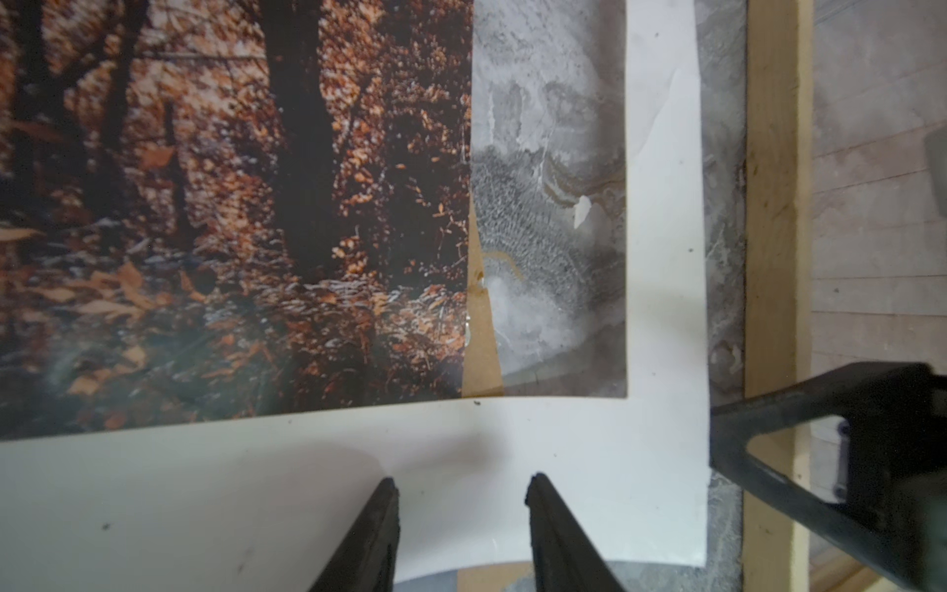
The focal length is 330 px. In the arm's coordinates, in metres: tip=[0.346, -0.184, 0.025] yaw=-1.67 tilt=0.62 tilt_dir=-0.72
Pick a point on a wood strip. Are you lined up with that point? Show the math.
Wood strip: at (777, 19)
Spot straight below the gripper: (449, 483)
Offset right in the image ≈ 0.160 m
Offset up in the image ≈ 0.179 m
Image right, in the arm's axes = (cos(yaw), sin(yaw)) = (cos(-1.67), sin(-1.67)) = (-0.099, -0.995)
Image up, in the arm's axes = (-sin(yaw), cos(yaw)) = (0.995, -0.099)
Move = offset right × image right + offset up × image up = 0.160 × (-0.099, -0.995) + 0.179 × (0.995, -0.099) = (0.162, -0.177) m
Target = tip + move = (0.346, -0.184) + (0.162, -0.177) = (0.508, -0.361) m
Length of the move = √(0.162² + (-0.177)²) = 0.240 m
Lined up (within 0.02 m)? 0.240 ≥ 0.02, so no
